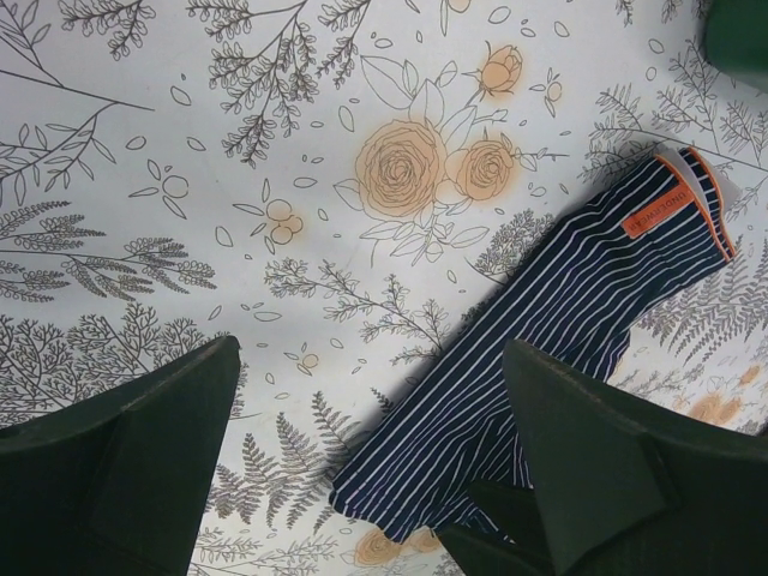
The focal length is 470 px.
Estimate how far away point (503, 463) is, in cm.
27.0
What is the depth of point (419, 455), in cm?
24.7
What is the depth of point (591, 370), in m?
0.262
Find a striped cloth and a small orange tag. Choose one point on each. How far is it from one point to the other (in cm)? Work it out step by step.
Striped cloth: pixel (591, 279), depth ≈ 24.0 cm
Small orange tag: pixel (678, 197), depth ≈ 20.6 cm
Offset in the image plane ≈ 4.2 cm
Depth offset = 24.0 − 20.6 = 3.4 cm
Distance = √(offset in the image plane² + depth offset²) = √(4.2² + 3.4²) = 5.4 cm
